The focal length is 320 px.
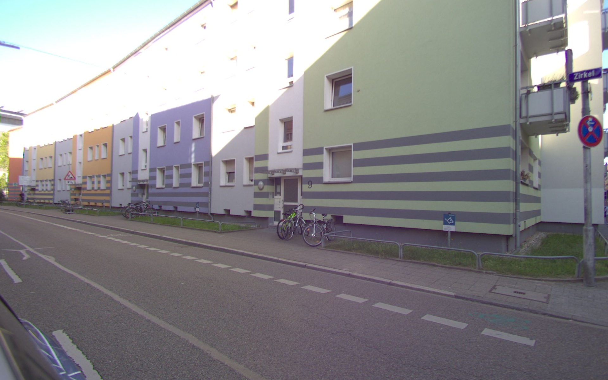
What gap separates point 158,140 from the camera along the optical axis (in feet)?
71.3

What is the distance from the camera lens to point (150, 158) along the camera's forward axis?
877 inches

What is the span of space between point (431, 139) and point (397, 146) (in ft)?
3.51

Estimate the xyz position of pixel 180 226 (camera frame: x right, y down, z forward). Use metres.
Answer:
(-5.62, 1.75, 14.97)

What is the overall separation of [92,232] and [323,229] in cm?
1072

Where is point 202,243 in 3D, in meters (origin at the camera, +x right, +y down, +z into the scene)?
(-3.28, 1.79, 10.73)

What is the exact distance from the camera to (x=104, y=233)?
1385 cm

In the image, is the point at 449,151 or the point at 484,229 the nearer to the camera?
the point at 484,229

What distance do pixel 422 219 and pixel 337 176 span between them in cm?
376

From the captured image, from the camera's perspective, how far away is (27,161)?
4380 centimetres

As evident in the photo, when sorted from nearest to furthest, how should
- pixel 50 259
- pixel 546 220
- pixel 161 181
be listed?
1. pixel 50 259
2. pixel 546 220
3. pixel 161 181

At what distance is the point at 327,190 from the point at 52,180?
132 feet

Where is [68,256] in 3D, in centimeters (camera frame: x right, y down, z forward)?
(-586, 166, 802)

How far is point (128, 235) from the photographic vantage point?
1371 cm

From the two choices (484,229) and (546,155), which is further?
(546,155)

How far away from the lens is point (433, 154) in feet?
30.8

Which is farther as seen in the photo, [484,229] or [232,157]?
[232,157]

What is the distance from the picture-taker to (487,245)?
8541mm

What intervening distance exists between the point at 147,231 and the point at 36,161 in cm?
3976

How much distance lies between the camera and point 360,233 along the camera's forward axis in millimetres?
11073

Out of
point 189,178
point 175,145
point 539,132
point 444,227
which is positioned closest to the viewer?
point 444,227

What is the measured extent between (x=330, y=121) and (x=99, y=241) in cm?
929

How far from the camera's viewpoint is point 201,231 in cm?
1355
